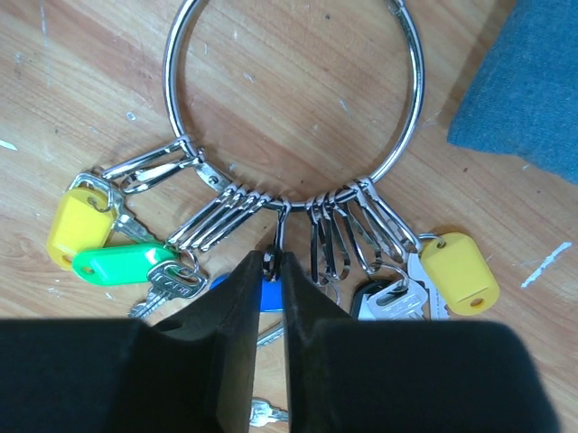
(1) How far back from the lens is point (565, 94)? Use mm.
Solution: 94
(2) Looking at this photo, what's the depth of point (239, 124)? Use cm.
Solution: 12
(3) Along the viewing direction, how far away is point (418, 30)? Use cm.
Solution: 10
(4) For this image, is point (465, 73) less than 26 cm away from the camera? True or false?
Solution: true
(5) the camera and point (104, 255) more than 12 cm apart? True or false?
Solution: true
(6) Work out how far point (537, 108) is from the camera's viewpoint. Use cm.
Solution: 10
